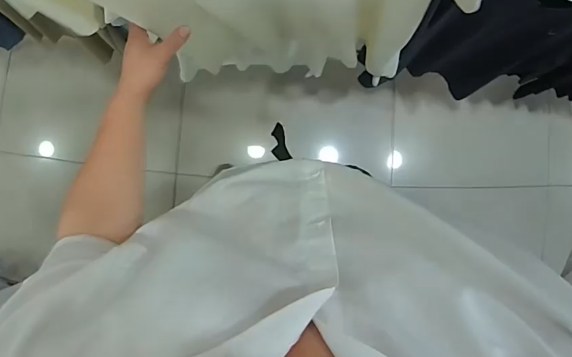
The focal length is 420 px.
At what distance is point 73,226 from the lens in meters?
0.434

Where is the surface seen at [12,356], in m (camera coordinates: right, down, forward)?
(-0.164, 0.123, 0.206)

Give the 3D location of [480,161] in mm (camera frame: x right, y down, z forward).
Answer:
(782, -38, 1544)

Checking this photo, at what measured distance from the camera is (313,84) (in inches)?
56.22

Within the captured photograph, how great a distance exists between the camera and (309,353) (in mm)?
232

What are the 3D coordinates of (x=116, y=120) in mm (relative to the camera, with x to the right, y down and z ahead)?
(-208, -68, 479)

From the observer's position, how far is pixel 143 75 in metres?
0.485

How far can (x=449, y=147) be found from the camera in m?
1.538

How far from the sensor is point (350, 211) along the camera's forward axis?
398 millimetres

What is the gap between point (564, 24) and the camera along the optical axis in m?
0.606

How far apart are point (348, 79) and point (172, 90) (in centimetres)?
59.4

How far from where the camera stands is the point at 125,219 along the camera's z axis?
45.8 cm

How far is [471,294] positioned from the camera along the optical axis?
246 mm
